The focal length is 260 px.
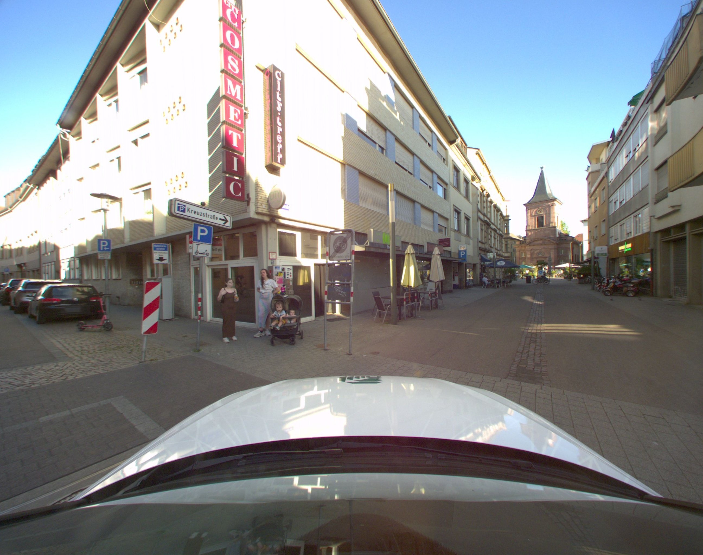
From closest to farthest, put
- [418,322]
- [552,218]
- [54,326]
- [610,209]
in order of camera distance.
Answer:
1. [418,322]
2. [54,326]
3. [610,209]
4. [552,218]

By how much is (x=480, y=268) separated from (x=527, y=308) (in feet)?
68.4

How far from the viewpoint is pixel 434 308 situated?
38.7ft

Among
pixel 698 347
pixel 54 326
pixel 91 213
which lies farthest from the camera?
pixel 91 213

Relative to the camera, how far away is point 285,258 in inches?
324

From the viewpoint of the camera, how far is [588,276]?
2988 cm

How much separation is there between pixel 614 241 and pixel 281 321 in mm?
31030

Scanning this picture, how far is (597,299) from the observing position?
48.5 feet

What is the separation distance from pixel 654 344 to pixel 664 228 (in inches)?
537

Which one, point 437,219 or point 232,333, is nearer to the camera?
point 232,333

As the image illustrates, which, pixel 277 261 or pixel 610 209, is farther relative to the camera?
pixel 610 209

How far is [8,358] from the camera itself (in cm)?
527

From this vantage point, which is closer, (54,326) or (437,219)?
(54,326)

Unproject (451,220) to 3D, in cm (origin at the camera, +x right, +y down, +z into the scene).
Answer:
(789, -454, 2189)

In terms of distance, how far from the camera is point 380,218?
1211cm

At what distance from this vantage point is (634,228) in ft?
59.7

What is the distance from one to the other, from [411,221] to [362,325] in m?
9.07

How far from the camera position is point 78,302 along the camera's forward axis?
10.1 meters

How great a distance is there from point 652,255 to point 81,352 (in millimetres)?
25147

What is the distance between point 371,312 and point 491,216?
120ft

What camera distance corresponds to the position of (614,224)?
23.4 metres

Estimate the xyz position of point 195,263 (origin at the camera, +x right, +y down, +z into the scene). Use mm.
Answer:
(-6629, -505, 10838)

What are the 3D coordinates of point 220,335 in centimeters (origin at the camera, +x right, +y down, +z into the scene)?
(-368, 160, 710)
